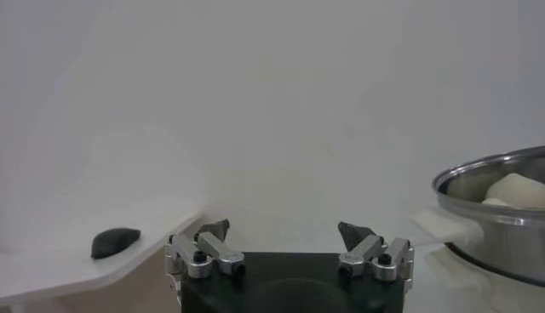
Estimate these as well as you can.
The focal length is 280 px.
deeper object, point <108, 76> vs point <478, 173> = point <108, 76>
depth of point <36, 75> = 71 centimeters
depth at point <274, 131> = 68 centimeters
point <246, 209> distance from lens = 72 centimeters
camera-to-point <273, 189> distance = 70 centimeters
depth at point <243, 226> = 73 centimeters
